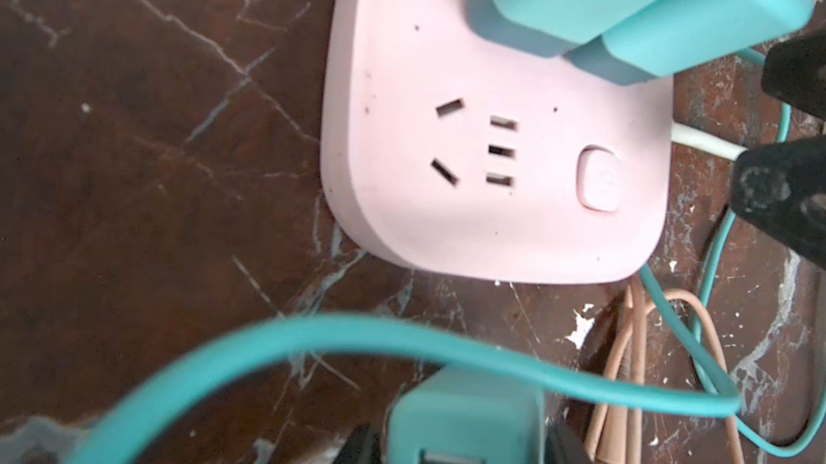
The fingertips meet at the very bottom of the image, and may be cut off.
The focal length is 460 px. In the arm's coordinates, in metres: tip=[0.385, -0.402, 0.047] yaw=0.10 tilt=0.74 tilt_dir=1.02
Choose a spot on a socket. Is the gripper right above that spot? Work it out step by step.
Socket: pixel (450, 210)
Going straight down, the gripper lands at: (459, 454)
Gap right in the picture ≈ -0.001 m
Gap up in the picture ≈ 0.047 m
Picture right, in the arm's axes = (cos(yaw), sin(yaw)) = (cos(0.10), sin(0.10)) = (0.995, 0.100)
Picture up, in the arm's axes = (-sin(yaw), cos(yaw)) = (-0.100, 0.995)
Move = gap right × picture right + gap up × picture up = -0.001 × (0.995, 0.100) + 0.047 × (-0.100, 0.995) = (-0.006, 0.047) m
Goal = tip + move = (0.385, -0.402) + (-0.006, 0.047) = (0.379, -0.355) m
Length of the move = √((-0.006)² + 0.047²) = 0.047 m
Lined up (within 0.02 m)? 0.047 ≥ 0.02, so no
